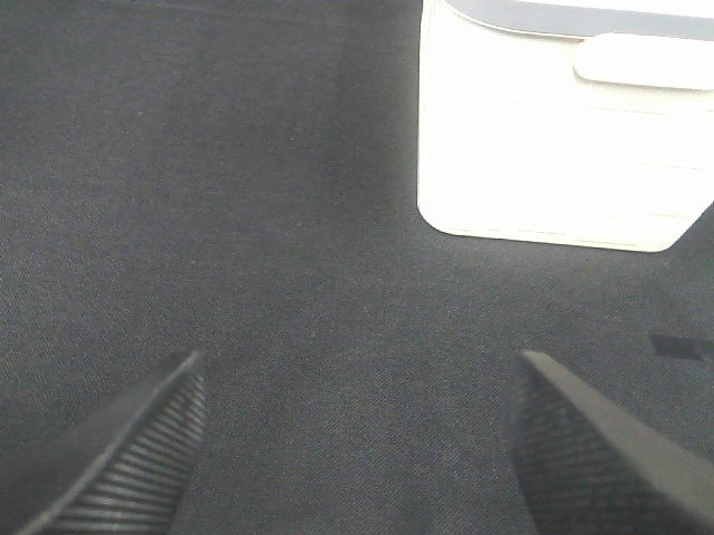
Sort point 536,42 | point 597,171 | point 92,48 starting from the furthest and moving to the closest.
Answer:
1. point 92,48
2. point 597,171
3. point 536,42

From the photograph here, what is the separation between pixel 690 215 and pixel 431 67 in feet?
0.790

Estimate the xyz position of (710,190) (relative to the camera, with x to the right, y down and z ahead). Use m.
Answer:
(0.261, -0.043, 0.417)

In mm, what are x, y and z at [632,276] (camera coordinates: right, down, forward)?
(228, 24, 467)

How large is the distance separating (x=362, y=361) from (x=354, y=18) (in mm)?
478

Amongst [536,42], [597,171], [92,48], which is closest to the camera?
[536,42]

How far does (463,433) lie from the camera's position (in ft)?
1.226

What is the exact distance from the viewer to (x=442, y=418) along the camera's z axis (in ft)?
1.243

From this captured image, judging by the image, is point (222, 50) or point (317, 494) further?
point (222, 50)

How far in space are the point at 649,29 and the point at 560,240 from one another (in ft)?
0.643

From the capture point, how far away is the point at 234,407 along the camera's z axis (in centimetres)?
37.5

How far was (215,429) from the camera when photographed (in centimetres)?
36.5

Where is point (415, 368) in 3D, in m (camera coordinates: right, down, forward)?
(0.042, 0.086, 0.401)

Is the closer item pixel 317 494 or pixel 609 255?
pixel 317 494

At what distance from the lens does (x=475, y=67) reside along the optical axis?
0.348 meters

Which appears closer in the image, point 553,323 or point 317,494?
point 317,494

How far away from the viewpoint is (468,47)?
339 millimetres

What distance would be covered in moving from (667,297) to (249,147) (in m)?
0.390

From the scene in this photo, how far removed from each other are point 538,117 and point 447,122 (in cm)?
5.9

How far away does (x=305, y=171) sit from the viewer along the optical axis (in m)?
0.525

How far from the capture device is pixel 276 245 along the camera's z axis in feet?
1.528

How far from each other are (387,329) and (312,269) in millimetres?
80

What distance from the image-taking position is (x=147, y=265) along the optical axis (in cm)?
44.5
